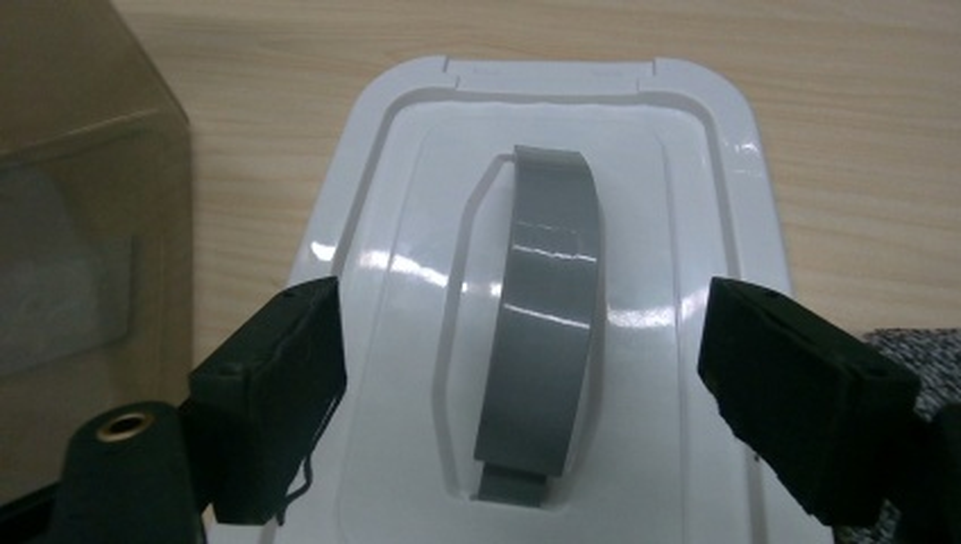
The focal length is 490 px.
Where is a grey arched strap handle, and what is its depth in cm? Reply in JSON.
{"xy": [549, 291], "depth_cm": 13.2}
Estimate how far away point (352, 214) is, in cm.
20.2
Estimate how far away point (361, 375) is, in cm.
17.2
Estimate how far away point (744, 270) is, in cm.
17.5
